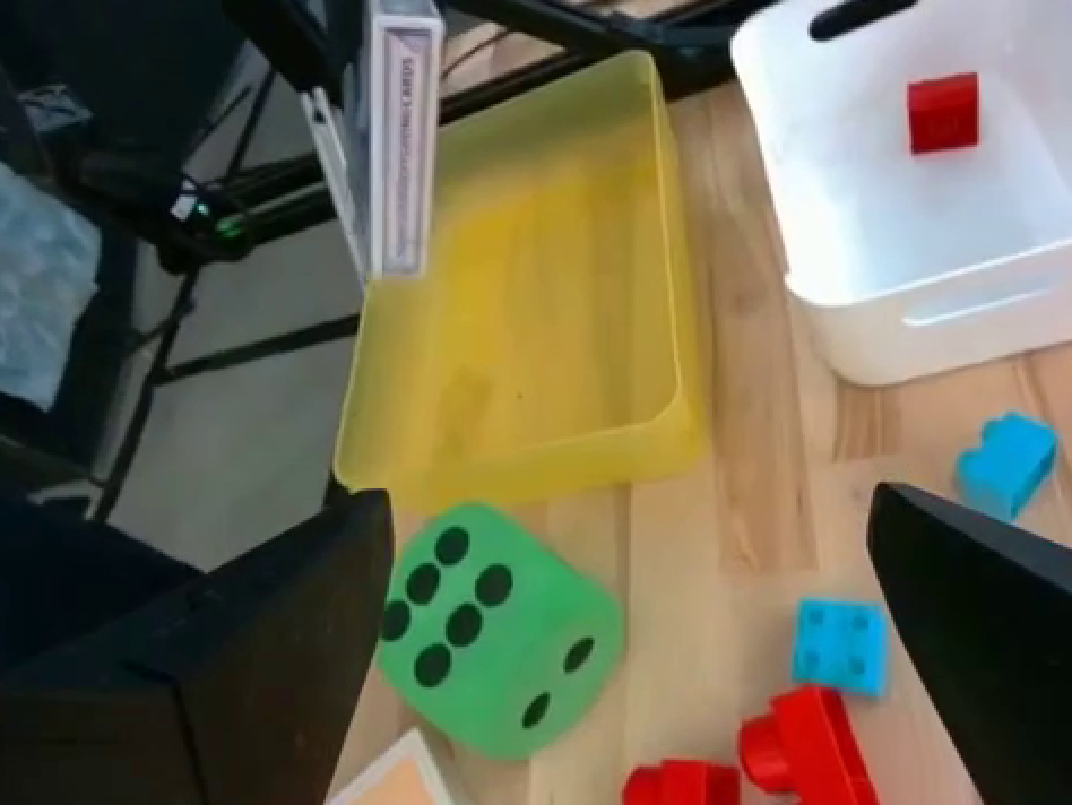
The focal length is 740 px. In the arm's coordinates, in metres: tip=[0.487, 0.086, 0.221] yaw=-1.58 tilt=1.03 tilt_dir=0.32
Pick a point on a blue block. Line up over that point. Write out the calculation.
Blue block: pixel (842, 643)
Going straight down, the gripper lands at: (890, 745)
Offset right in the image ≈ -0.007 m
Offset up in the image ≈ 0.033 m
Image right, in the arm's axes = (cos(yaw), sin(yaw)) = (cos(-1.58), sin(-1.58)) = (-0.009, -1.000)
Image up, in the arm's axes = (-sin(yaw), cos(yaw)) = (1.000, -0.009)
Move = offset right × image right + offset up × image up = -0.007 × (-0.009, -1.000) + 0.033 × (1.000, -0.009) = (0.033, 0.007) m
Target = tip + move = (0.487, 0.086) + (0.033, 0.007) = (0.520, 0.093) m
Length of the move = √(0.033² + 0.007²) = 0.034 m
Lined up already (within 0.02 m)? 0.034 ≥ 0.02, so no
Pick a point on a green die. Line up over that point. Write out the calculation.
Green die: pixel (500, 652)
Going straight down, the gripper lands at: (890, 745)
Offset right in the image ≈ -0.121 m
Offset up in the image ≈ 0.030 m
Image right, in the arm's axes = (cos(yaw), sin(yaw)) = (cos(-1.58), sin(-1.58)) = (-0.009, -1.000)
Image up, in the arm's axes = (-sin(yaw), cos(yaw)) = (1.000, -0.009)
Move = offset right × image right + offset up × image up = -0.121 × (-0.009, -1.000) + 0.030 × (1.000, -0.009) = (0.031, 0.121) m
Target = tip + move = (0.487, 0.086) + (0.031, 0.121) = (0.518, 0.207) m
Length of the move = √(0.031² + 0.121²) = 0.125 m
Lined up already (within 0.02 m)? 0.125 ≥ 0.02, so no
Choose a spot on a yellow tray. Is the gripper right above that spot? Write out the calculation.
Yellow tray: pixel (525, 387)
Going straight down, the gripper lands at: (890, 745)
Offset right in the image ≈ -0.159 m
Offset up in the image ≈ 0.203 m
Image right, in the arm's axes = (cos(yaw), sin(yaw)) = (cos(-1.58), sin(-1.58)) = (-0.009, -1.000)
Image up, in the arm's axes = (-sin(yaw), cos(yaw)) = (1.000, -0.009)
Move = offset right × image right + offset up × image up = -0.159 × (-0.009, -1.000) + 0.203 × (1.000, -0.009) = (0.204, 0.157) m
Target = tip + move = (0.487, 0.086) + (0.204, 0.157) = (0.691, 0.243) m
Length of the move = √(0.204² + 0.157²) = 0.257 m
Lined up (within 0.02 m)? 0.257 ≥ 0.02, so no
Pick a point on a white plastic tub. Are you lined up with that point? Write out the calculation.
White plastic tub: pixel (941, 297)
Going straight down, the gripper lands at: (890, 745)
Offset right in the image ≈ 0.060 m
Offset up in the image ≈ 0.142 m
Image right, in the arm's axes = (cos(yaw), sin(yaw)) = (cos(-1.58), sin(-1.58)) = (-0.009, -1.000)
Image up, in the arm's axes = (-sin(yaw), cos(yaw)) = (1.000, -0.009)
Move = offset right × image right + offset up × image up = 0.060 × (-0.009, -1.000) + 0.142 × (1.000, -0.009) = (0.141, -0.061) m
Target = tip + move = (0.487, 0.086) + (0.141, -0.061) = (0.628, 0.025) m
Length of the move = √(0.141² + (-0.061)²) = 0.154 m
Lined up (within 0.02 m)? 0.154 ≥ 0.02, so no
